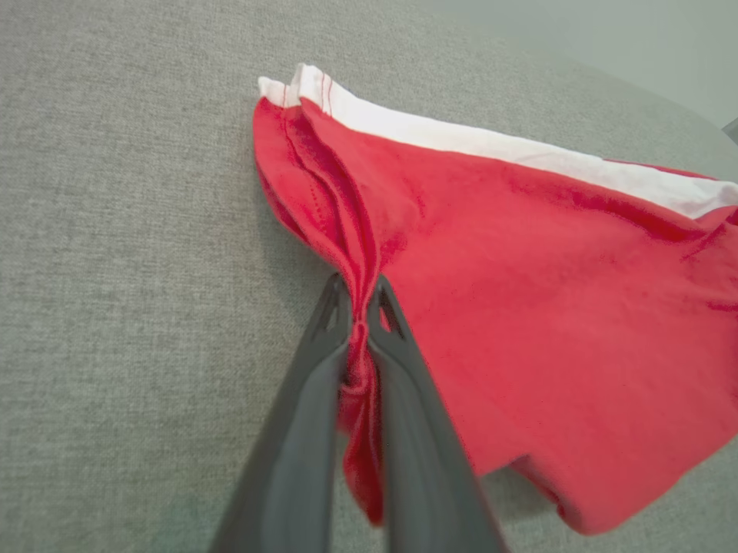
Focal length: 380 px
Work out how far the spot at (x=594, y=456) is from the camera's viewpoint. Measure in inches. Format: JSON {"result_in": 6}
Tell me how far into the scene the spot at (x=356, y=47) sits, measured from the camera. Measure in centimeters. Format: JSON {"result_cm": 22}
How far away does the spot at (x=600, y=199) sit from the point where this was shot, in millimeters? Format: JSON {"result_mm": 204}
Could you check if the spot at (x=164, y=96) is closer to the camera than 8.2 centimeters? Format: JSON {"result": false}
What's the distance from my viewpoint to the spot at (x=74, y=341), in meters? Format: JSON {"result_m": 0.10}
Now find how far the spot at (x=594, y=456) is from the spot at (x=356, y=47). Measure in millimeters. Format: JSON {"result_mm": 237}
